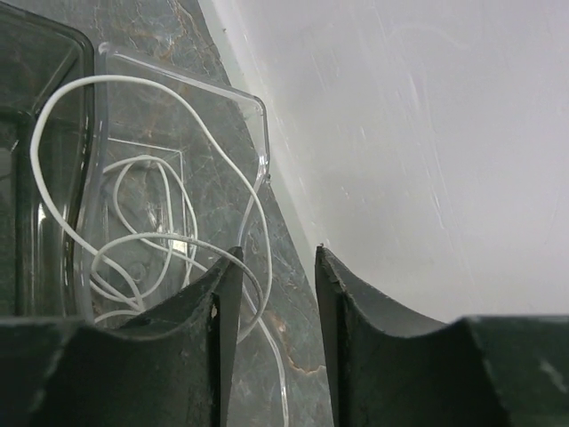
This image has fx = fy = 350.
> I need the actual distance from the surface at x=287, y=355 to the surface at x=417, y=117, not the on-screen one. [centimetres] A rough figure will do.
18 centimetres.
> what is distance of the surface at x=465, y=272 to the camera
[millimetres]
236 millimetres.
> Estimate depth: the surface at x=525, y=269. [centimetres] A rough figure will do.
21 centimetres.
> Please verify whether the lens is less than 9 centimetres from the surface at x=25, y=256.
No.
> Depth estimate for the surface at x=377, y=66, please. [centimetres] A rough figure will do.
22 centimetres.
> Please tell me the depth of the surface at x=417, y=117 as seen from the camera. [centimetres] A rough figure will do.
22 centimetres.
